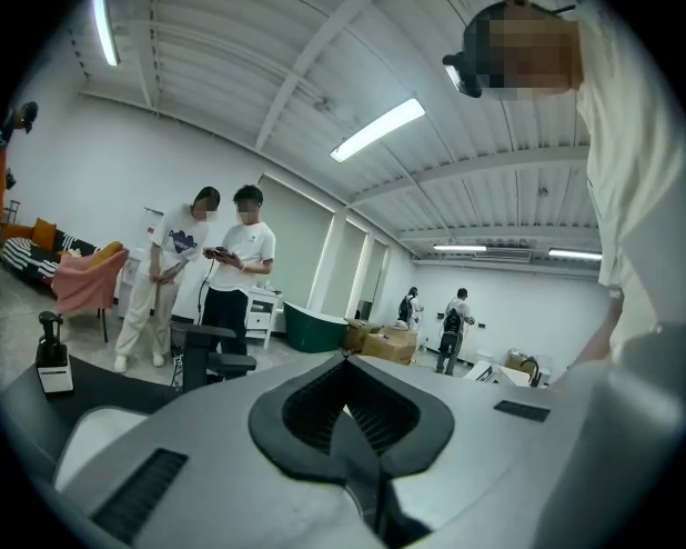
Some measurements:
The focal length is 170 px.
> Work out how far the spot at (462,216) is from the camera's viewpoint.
~272.2 centimeters
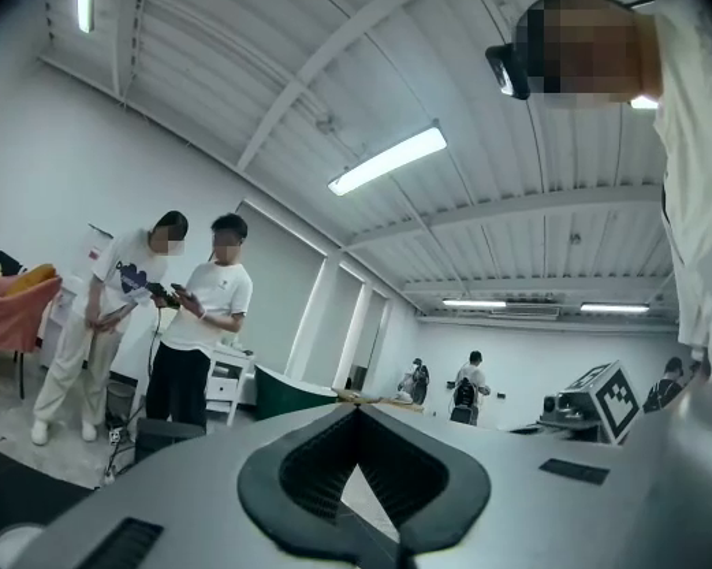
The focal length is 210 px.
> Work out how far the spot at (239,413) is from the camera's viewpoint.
~210.0 centimeters
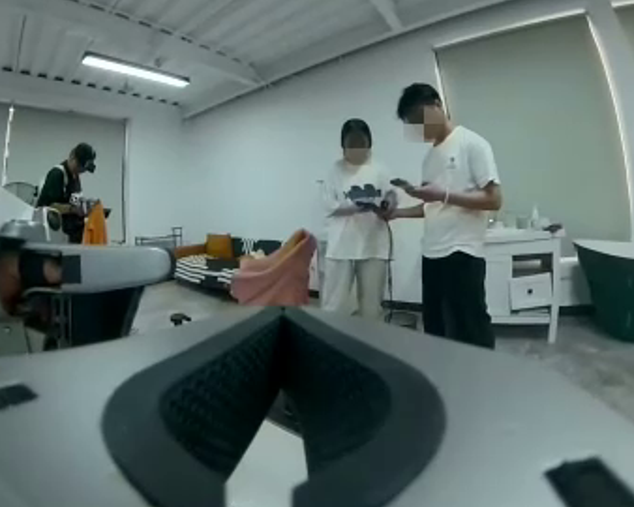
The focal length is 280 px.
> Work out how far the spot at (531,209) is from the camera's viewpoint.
~231.4 centimeters
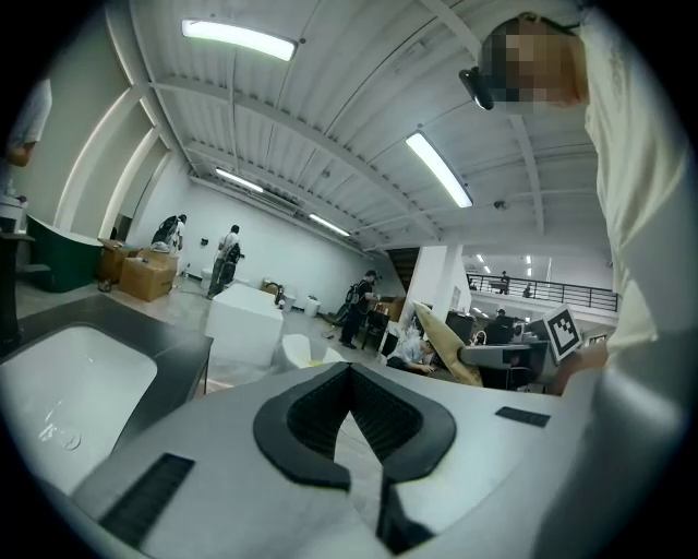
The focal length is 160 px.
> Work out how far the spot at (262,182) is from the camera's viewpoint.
~365.3 centimeters
